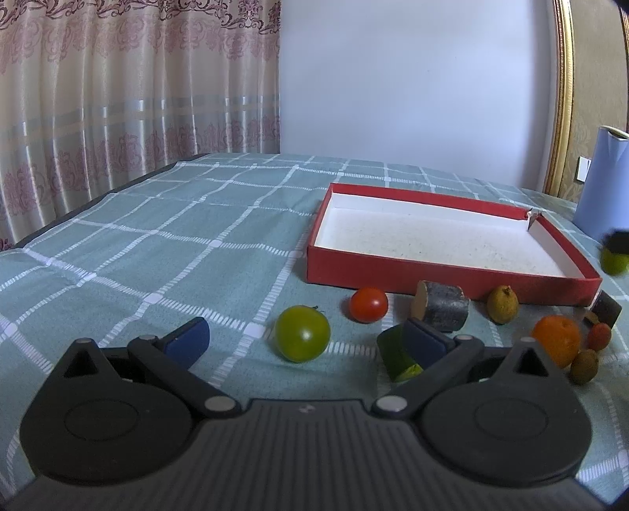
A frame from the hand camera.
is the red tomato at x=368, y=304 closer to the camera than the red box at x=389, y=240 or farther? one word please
closer
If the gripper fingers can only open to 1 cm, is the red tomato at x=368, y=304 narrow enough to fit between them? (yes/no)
no
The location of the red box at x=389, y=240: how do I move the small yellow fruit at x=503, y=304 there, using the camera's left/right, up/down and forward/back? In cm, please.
6.1 cm to the left; 5.2 cm up; 12.4 cm forward
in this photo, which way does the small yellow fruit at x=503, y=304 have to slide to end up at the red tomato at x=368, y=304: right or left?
left
